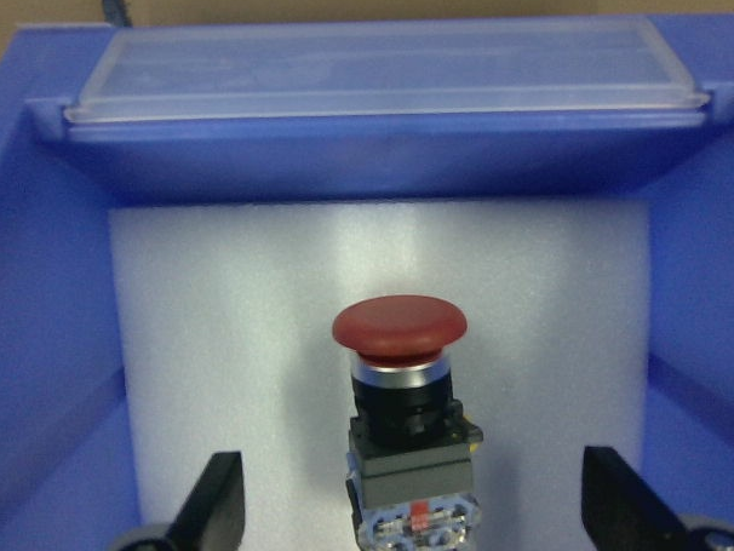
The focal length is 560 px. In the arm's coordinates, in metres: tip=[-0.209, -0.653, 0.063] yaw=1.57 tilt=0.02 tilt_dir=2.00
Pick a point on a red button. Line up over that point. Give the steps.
Red button: at (400, 371)
Going straight down, the gripper lands at: (409, 463)
Error right in the picture: about -0.002 m
Error up in the picture: about 0.027 m
Picture right, in the arm's axes = (cos(yaw), sin(yaw)) = (cos(1.57), sin(1.57)) = (0.001, 1.000)
Picture up, in the arm's axes = (-sin(yaw), cos(yaw)) = (-1.000, 0.001)
Move = error right * picture right + error up * picture up = -0.002 * (0.001, 1.000) + 0.027 * (-1.000, 0.001) = (-0.027, -0.002) m
Target = tip + move = (-0.209, -0.653) + (-0.027, -0.002) = (-0.236, -0.655) m
Length of the move = sqrt((-0.027)^2 + (-0.002)^2) = 0.027 m
Lined up before the move (within 0.02 m)? 0.027 >= 0.02, so no
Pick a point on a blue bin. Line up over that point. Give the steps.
Blue bin: at (38, 371)
Going straight down, the gripper lands at: (409, 463)
Error right in the picture: about -0.091 m
Error up in the picture: about 0.035 m
Picture right, in the arm's axes = (cos(yaw), sin(yaw)) = (cos(1.57), sin(1.57)) = (0.001, 1.000)
Picture up, in the arm's axes = (-sin(yaw), cos(yaw)) = (-1.000, 0.001)
Move = error right * picture right + error up * picture up = -0.091 * (0.001, 1.000) + 0.035 * (-1.000, 0.001) = (-0.035, -0.091) m
Target = tip + move = (-0.209, -0.653) + (-0.035, -0.091) = (-0.244, -0.744) m
Length of the move = sqrt((-0.035)^2 + (-0.091)^2) = 0.097 m
Lined up before the move (within 0.02 m)? 0.097 >= 0.02, so no
